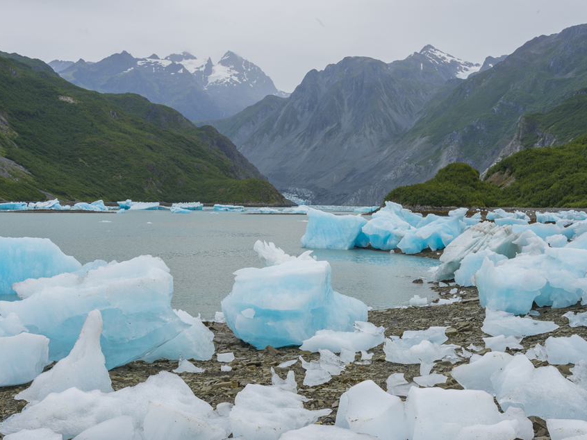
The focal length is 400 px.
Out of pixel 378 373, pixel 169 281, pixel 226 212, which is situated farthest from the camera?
pixel 226 212

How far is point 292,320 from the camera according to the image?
5237 millimetres

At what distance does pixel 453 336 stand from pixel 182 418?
147 inches

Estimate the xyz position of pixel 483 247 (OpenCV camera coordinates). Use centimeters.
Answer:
(529, 76, 1106)

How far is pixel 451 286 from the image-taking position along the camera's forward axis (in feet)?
34.5

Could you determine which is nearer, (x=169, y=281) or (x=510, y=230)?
(x=169, y=281)

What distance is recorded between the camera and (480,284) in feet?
21.5

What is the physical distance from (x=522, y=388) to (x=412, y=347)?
1.56 metres

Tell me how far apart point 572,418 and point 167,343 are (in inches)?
147

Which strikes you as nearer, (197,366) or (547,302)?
(197,366)

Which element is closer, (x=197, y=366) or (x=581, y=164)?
(x=197, y=366)

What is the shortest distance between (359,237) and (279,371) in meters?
18.3

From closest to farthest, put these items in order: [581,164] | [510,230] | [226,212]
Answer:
1. [510,230]
2. [581,164]
3. [226,212]

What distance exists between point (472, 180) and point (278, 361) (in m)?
53.9

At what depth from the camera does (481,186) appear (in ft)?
166

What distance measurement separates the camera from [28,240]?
10.0 metres

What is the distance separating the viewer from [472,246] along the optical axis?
1170 centimetres

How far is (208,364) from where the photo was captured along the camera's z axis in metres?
4.36

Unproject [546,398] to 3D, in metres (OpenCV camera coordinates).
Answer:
(1.65, 1.17, 2.59)

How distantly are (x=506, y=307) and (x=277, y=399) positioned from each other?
4350mm

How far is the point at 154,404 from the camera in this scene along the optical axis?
253 centimetres

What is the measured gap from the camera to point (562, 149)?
46.5 meters

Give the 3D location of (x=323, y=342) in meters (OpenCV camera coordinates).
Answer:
(0.35, 1.44, 4.73)
